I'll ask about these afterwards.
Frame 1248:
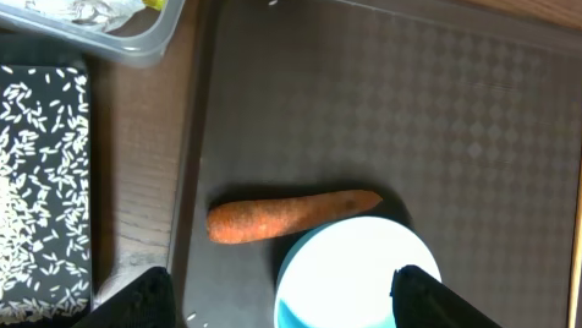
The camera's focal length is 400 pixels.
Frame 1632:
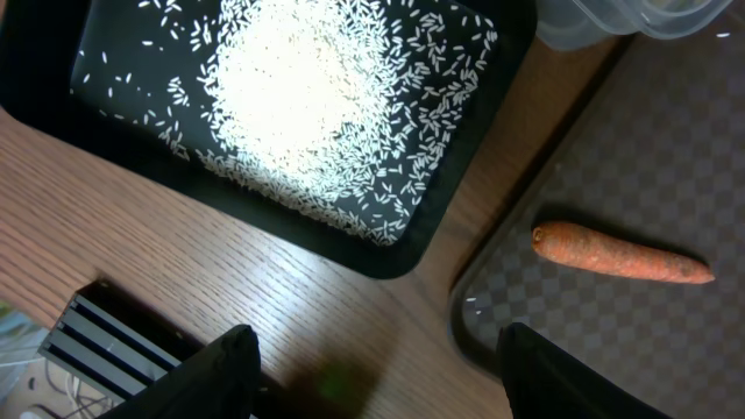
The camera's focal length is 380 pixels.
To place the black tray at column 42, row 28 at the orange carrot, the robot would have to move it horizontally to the right in the image.
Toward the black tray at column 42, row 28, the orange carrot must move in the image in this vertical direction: up.
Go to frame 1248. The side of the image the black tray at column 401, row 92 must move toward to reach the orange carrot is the left.
